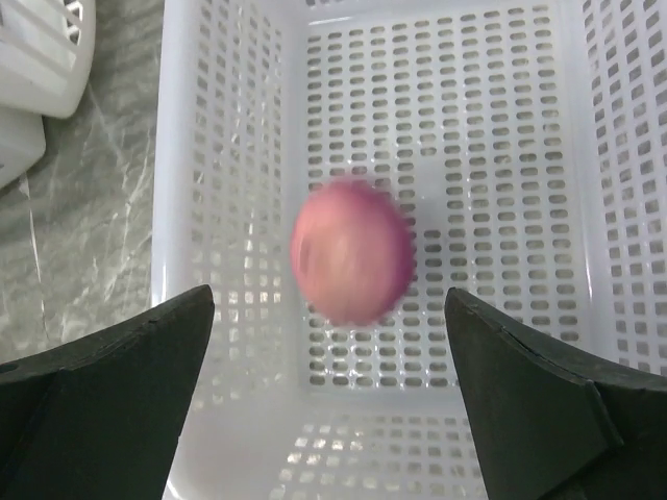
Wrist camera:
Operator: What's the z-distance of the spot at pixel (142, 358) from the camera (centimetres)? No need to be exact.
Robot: 10
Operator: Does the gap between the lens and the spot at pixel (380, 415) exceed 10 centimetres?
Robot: Yes.
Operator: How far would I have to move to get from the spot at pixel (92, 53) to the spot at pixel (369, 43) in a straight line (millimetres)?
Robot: 228
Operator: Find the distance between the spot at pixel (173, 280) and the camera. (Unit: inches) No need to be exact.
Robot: 8
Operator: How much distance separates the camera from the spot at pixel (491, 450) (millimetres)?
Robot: 105
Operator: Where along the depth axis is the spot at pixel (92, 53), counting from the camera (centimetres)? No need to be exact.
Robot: 33
